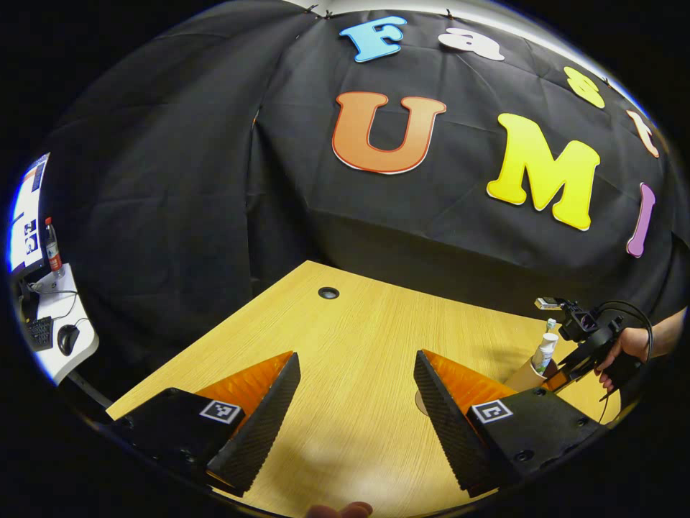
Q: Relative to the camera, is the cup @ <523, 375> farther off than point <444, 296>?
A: no
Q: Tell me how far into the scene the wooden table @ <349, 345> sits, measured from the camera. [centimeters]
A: 40.9 cm
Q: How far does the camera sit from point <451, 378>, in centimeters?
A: 9.9 cm
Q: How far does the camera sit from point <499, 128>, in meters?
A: 0.406 m
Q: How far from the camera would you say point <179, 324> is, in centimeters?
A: 60.7 cm
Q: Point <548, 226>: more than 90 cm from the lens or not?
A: no
